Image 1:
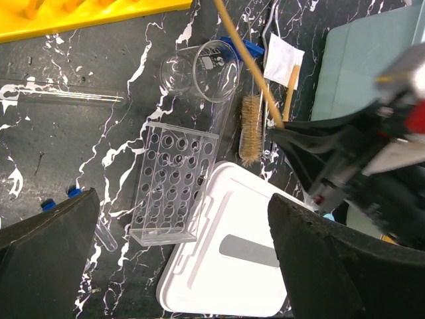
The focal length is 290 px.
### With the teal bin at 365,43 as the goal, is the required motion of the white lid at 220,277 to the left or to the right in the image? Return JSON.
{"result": "right"}

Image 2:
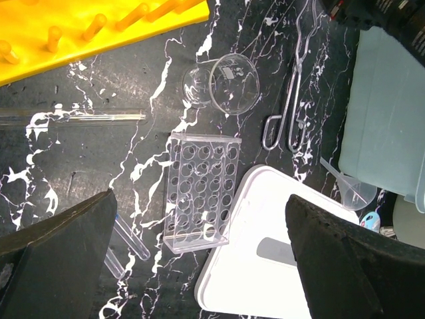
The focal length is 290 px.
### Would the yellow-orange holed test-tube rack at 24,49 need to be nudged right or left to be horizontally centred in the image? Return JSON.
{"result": "right"}

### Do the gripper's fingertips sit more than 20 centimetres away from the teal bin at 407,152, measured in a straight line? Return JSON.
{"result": true}

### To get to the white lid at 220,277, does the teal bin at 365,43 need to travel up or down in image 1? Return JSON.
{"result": "down"}

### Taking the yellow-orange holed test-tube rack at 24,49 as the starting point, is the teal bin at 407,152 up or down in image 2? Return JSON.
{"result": "down"}

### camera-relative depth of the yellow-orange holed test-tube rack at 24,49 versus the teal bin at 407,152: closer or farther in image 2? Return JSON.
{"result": "closer"}

